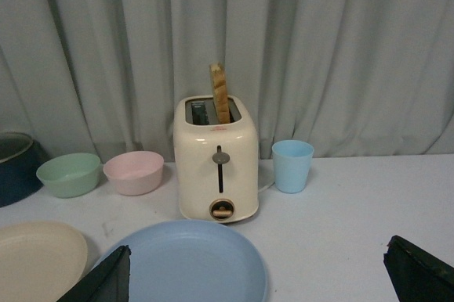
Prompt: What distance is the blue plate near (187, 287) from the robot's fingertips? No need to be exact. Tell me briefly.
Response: Around 0.33m, I'd say.

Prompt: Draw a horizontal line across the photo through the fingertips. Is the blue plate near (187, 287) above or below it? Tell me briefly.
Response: The blue plate near (187, 287) appears below the fingertips in the photo.

